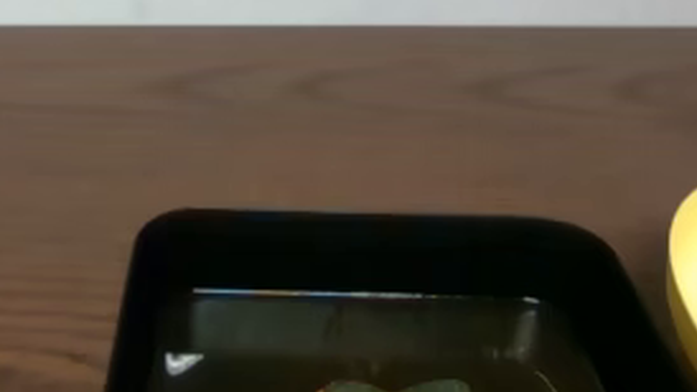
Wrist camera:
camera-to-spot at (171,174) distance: 43 centimeters
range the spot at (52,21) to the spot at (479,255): 37 centimeters
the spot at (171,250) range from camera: 34 centimeters
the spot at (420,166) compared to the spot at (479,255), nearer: the spot at (479,255)
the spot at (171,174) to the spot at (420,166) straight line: 13 centimeters
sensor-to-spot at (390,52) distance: 57 centimeters
